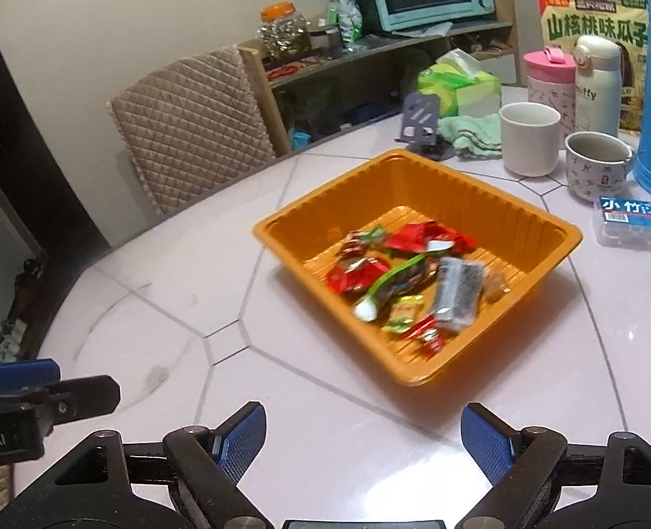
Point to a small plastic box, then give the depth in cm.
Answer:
(631, 220), 34.9 cm

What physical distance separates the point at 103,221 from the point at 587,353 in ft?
5.324

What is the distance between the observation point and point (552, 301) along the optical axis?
34.6cm

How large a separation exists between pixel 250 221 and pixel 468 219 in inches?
12.66

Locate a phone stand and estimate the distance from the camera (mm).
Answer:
(422, 118), 567 mm

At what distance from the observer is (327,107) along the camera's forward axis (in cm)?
147.3

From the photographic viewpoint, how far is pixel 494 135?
56.3 centimetres

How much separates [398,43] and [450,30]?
8.10 inches

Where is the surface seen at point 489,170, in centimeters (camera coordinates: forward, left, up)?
(53.6, -22.9, 13.9)

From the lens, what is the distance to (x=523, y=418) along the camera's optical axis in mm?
274

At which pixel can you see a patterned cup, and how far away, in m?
[596,163], 0.380 m

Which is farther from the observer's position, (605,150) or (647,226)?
(605,150)

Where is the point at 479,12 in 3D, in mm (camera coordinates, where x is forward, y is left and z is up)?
(1158, -504, 905)

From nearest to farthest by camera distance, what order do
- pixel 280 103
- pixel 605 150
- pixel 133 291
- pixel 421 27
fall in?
pixel 605 150
pixel 133 291
pixel 421 27
pixel 280 103

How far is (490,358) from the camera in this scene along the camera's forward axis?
12.75 inches

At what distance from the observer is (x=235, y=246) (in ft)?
1.854

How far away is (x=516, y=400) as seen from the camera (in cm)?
28.7

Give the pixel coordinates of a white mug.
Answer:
(530, 136)

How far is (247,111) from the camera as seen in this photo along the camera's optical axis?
1.194 meters

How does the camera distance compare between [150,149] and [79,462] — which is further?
[150,149]

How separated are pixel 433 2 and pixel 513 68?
37.7 centimetres

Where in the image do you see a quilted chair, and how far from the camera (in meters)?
[191, 126], 1.168 meters
